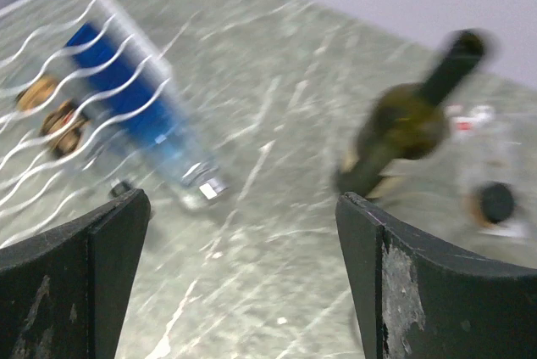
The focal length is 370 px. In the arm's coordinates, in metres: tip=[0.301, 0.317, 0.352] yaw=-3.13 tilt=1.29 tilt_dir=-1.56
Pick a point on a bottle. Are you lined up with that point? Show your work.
Bottle: at (403, 131)
Where the gripper would land if it went straight down: (251, 279)
Offset right in the image ≈ 0.136 m
Offset up in the image ≈ 0.104 m
Image right, in the arm's axes = (cos(yaw), sin(yaw)) = (cos(-3.13), sin(-3.13)) = (-1.000, -0.012)
Image up, in the arm's axes = (-sin(yaw), cos(yaw)) = (0.012, -1.000)
Move = offset right × image right + offset up × image up = 0.136 × (-1.000, -0.012) + 0.104 × (0.012, -1.000) = (-0.135, -0.106) m
New position = tip + move = (0.301, 0.317) + (-0.135, -0.106) = (0.166, 0.211) m
Length of the move = √((-0.135)² + (-0.106)²) = 0.172 m
Lined up (within 0.02 m)? 0.172 ≥ 0.02, so no
